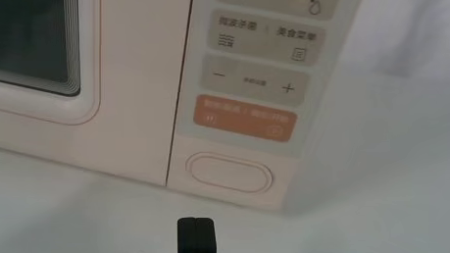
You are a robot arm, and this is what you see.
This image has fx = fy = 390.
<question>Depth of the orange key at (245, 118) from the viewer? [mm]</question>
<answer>approximately 231 mm</answer>
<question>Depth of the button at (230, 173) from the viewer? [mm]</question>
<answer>approximately 256 mm</answer>
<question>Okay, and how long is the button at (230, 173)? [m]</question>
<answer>approximately 0.06 m</answer>
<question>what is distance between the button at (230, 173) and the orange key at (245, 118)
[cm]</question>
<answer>approximately 5 cm</answer>
